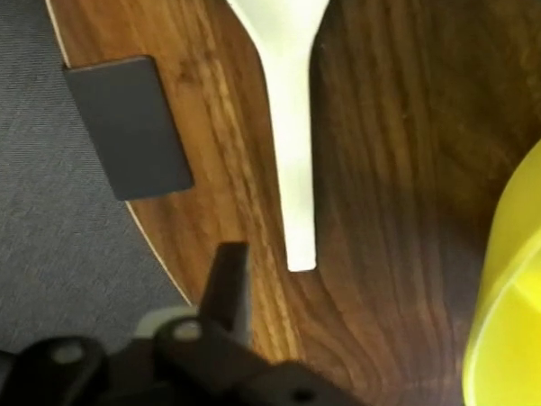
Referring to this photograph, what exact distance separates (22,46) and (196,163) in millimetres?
781

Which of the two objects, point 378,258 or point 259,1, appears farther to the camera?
point 378,258

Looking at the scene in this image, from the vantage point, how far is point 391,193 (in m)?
0.236

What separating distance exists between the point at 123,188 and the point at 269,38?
0.247 feet

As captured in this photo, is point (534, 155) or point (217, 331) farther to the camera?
point (534, 155)

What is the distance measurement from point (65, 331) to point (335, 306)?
103.1cm

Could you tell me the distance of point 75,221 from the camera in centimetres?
104.7

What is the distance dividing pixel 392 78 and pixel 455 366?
0.152 meters

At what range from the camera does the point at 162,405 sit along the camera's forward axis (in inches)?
4.50

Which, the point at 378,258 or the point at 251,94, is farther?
the point at 378,258

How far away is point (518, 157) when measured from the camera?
0.229 meters

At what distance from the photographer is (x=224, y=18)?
0.194 metres

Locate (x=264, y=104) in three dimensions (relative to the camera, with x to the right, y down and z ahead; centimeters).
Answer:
(-0.2, -3.2, 21.3)

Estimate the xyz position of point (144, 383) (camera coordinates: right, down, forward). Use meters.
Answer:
(-0.021, 0.030, 0.112)

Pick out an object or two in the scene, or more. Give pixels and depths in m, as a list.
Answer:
- white spoon (287, 50): 0.191 m
- chair (1, 140): 0.973 m

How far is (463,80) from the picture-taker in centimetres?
20.9

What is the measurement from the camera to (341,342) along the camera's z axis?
0.284 metres

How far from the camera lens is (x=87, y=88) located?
0.670 ft
